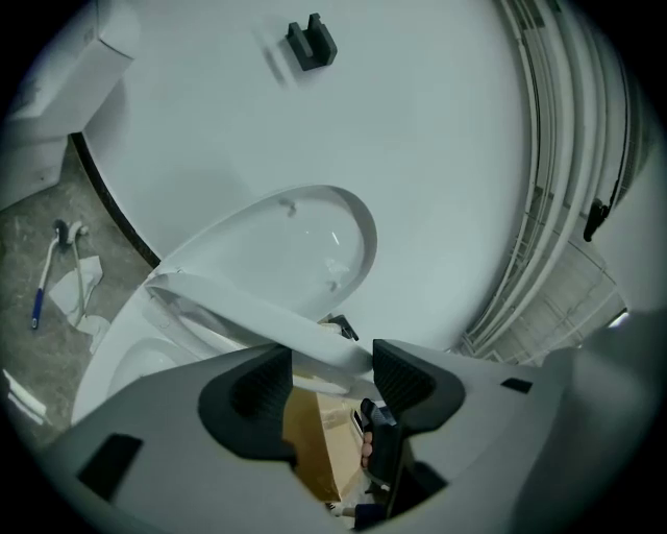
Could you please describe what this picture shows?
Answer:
A fisheye view shows a gripper with black ribbed fingertips in front of glossy white bathroom-like fixtures, with a few loose items on a grey floor to the left.
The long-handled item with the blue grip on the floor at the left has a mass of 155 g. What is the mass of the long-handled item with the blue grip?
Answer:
Its mass is 155 g.
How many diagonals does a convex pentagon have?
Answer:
Five diagonals
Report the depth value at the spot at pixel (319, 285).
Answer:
I'd estimate 18.2 inches.
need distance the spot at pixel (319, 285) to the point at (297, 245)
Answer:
I get 5.5 inches.
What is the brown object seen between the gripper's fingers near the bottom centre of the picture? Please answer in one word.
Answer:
Box
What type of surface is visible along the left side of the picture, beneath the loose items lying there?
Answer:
The items are lying on a grey floor.
